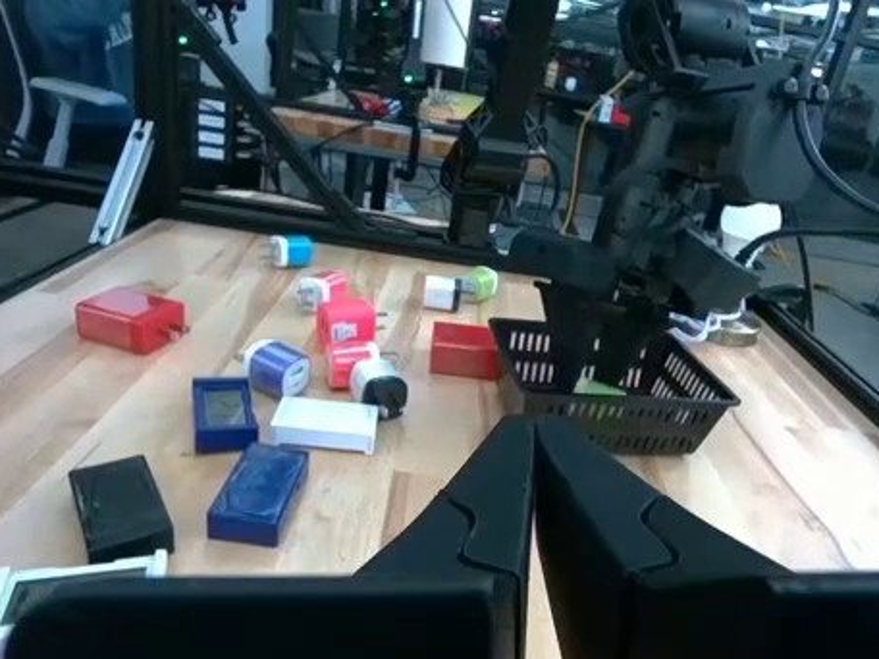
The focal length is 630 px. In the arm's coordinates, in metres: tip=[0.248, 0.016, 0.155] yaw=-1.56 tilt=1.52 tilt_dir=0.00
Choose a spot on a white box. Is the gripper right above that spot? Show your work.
White box: pixel (315, 422)
Spot straight below the gripper: below the image
Error right in the image ≈ -0.096 m
Error up in the image ≈ 0.238 m
Image right, in the arm's axes = (cos(yaw), sin(yaw)) = (cos(-1.56), sin(-1.56)) = (0.011, -1.000)
Image up, in the arm's axes = (-sin(yaw), cos(yaw)) = (1.000, 0.011)
Move = error right × image right + error up × image up = -0.096 × (0.011, -1.000) + 0.238 × (1.000, 0.011) = (0.237, 0.099) m
Goal = tip + move = (0.248, 0.016) + (0.237, 0.099) = (0.485, 0.115) m
Length of the move = √(0.237² + 0.099²) = 0.257 m
Lined up (within 0.02 m)? 0.257 ≥ 0.02, so no
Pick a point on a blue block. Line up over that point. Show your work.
Blue block: pixel (245, 519)
Spot straight below the gripper: below the image
Error right in the image ≈ -0.107 m
Error up in the image ≈ 0.148 m
Image right, in the arm's axes = (cos(yaw), sin(yaw)) = (cos(-1.56), sin(-1.56)) = (0.011, -1.000)
Image up, in the arm's axes = (-sin(yaw), cos(yaw)) = (1.000, 0.011)
Move = error right × image right + error up × image up = -0.107 × (0.011, -1.000) + 0.148 × (1.000, 0.011) = (0.147, 0.109) m
Goal = tip + move = (0.248, 0.016) + (0.147, 0.109) = (0.395, 0.125) m
Length of the move = √(0.147² + 0.109²) = 0.183 m
Lined up already (within 0.02 m)? 0.183 ≥ 0.02, so no
